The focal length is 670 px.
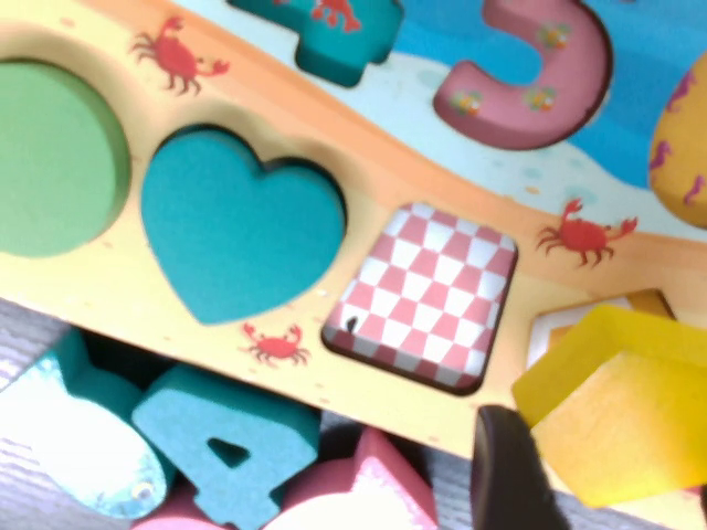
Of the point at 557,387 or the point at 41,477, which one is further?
the point at 41,477

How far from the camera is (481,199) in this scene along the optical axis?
0.122m

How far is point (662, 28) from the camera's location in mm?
112

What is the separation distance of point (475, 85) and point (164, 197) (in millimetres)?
58

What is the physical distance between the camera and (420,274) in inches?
5.18

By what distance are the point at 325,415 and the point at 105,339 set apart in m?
0.050

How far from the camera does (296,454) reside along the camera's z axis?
0.136 m

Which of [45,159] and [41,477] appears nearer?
[45,159]

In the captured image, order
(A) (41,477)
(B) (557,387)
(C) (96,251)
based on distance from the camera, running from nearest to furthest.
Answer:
(B) (557,387) → (C) (96,251) → (A) (41,477)

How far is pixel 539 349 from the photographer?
0.433 ft

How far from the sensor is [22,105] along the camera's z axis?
113 mm

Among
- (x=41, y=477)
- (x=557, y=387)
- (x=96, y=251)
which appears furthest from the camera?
(x=41, y=477)

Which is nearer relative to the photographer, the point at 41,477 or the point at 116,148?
the point at 116,148

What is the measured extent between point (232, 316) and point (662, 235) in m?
0.081

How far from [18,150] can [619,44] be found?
0.341 ft

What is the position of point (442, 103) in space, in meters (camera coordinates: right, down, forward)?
(0.017, -0.030, 0.119)

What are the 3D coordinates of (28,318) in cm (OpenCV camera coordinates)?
(-6.7, 1.0, 14.2)

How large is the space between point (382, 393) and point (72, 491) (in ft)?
0.224

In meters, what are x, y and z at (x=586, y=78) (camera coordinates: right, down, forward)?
(0.042, -0.034, 0.116)

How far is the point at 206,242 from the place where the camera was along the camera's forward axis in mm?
120

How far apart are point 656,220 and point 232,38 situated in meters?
0.082

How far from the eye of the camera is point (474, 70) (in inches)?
4.64

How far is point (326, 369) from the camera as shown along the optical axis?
135 mm
